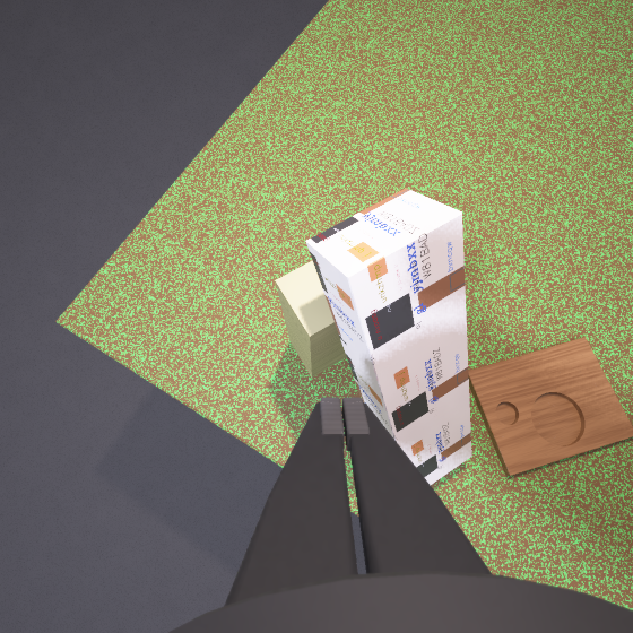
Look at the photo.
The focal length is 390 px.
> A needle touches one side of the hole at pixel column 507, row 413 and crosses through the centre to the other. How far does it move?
about 2 cm
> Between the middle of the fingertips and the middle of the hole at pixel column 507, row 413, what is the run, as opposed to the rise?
about 16 cm
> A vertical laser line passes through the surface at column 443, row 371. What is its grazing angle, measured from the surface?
about 33 deg
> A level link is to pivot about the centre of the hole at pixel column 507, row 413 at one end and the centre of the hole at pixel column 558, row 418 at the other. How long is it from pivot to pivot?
about 4 cm
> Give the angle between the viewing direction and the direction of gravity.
about 19 deg
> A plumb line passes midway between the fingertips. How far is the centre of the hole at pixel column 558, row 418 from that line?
about 20 cm
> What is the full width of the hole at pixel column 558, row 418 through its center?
about 5 cm
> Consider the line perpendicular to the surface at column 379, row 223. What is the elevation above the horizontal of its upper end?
about 57 deg
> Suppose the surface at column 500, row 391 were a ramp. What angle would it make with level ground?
about 0 deg
